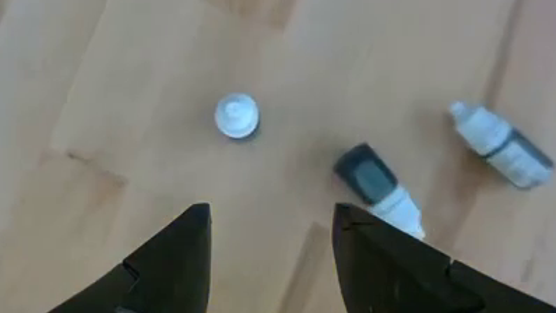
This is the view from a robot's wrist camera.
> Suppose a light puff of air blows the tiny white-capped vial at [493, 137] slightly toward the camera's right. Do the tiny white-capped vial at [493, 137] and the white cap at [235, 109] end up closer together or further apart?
further apart
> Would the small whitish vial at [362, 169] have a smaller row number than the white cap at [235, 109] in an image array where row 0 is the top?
no
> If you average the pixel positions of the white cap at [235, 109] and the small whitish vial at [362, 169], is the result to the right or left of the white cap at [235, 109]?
right
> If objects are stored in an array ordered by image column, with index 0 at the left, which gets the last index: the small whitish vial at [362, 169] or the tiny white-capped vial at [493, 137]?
the tiny white-capped vial
